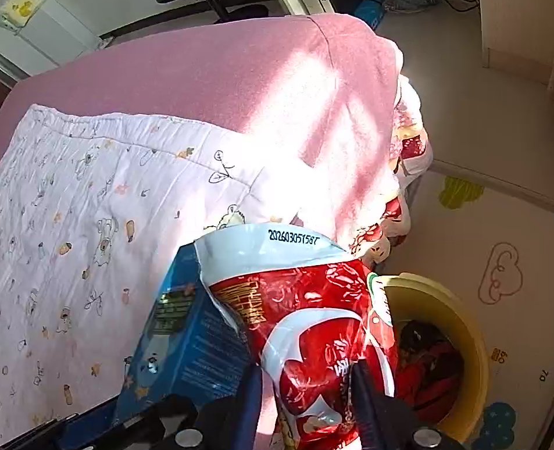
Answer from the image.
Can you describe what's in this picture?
A gripper holds a shiny red packet beside a blue box, above a pink-covered surface with a white patterned cloth and a round yellow container on the floor.
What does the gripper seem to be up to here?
It seems to be picking up or moving a red packet, perhaps to drop it in the yellow container.
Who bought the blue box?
The photo can't tell.
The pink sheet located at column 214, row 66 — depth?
approx. 0.431 m
